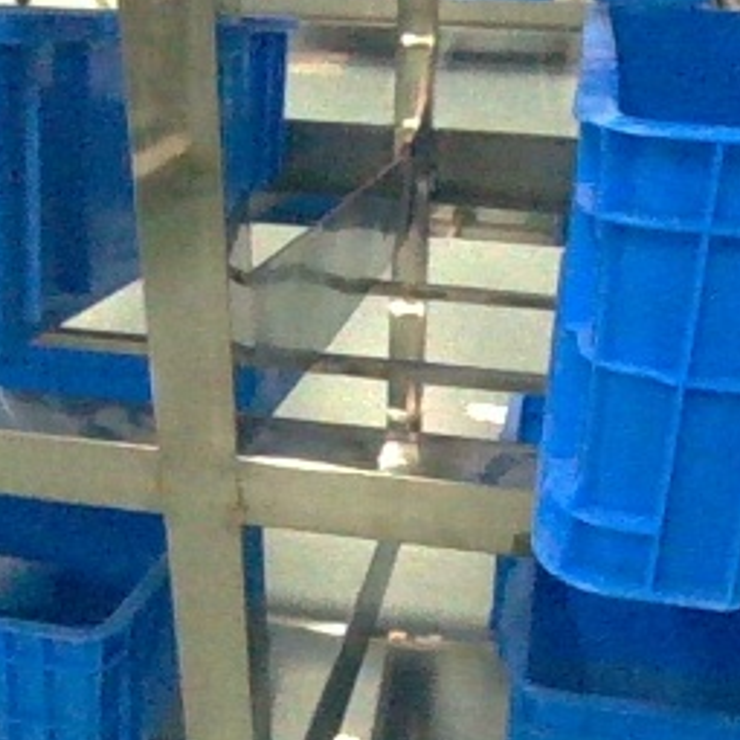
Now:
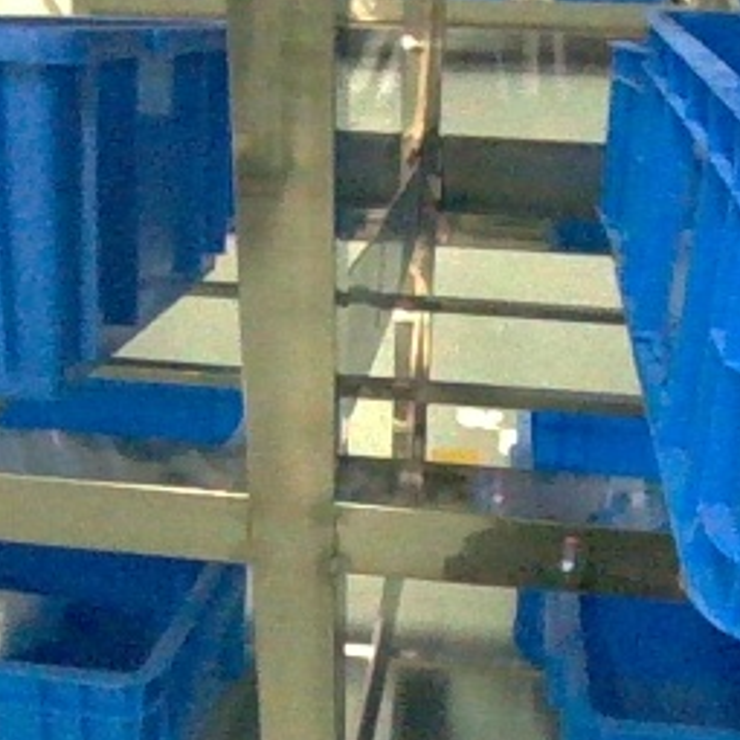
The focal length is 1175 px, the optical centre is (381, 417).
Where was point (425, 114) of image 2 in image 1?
[423, 108]
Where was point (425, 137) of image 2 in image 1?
[419, 130]
